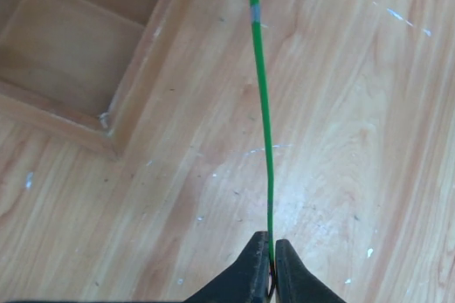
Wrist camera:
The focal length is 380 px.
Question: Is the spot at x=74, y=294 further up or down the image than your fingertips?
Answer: In the image, the spot at x=74, y=294 appears further down.

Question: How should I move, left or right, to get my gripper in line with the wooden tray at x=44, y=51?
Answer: It's left for the wooden tray at x=44, y=51.

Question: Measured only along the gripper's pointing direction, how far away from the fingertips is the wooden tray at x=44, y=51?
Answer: Around 12.4 cm to go.

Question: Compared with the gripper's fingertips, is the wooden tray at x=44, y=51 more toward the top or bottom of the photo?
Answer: The wooden tray at x=44, y=51 is nearer the top of the photo than the gripper's fingertips.

